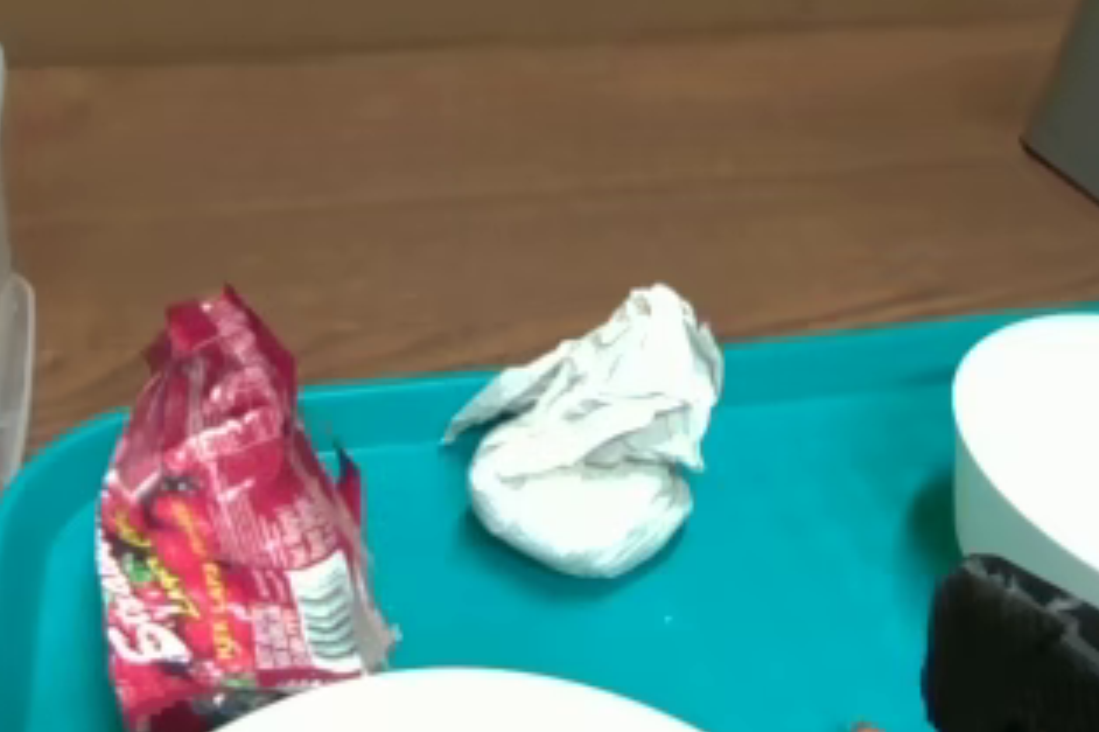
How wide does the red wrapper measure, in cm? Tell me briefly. Edge to edge, the red wrapper spans 7.1 centimeters.
